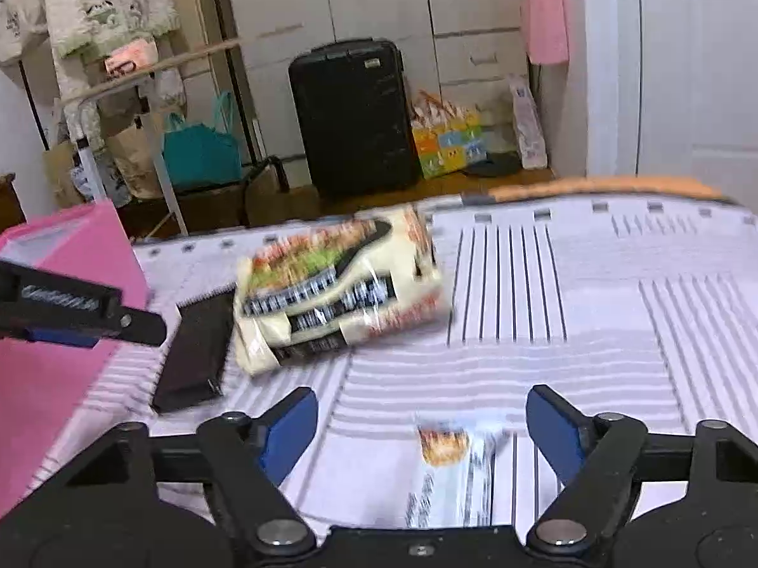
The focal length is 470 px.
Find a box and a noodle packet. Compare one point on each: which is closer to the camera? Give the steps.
Box: pixel (31, 409), depth: about 24.2 cm
Noodle packet: pixel (342, 287), depth: about 29.5 cm
Depths: 24.2 < 29.5
Answer: box
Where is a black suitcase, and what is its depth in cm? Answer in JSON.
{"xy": [355, 116], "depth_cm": 144.1}
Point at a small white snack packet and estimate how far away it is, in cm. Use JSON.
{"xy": [453, 474], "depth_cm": 21.1}
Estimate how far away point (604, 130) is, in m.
1.107
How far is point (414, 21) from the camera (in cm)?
147.2
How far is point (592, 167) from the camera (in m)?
1.168
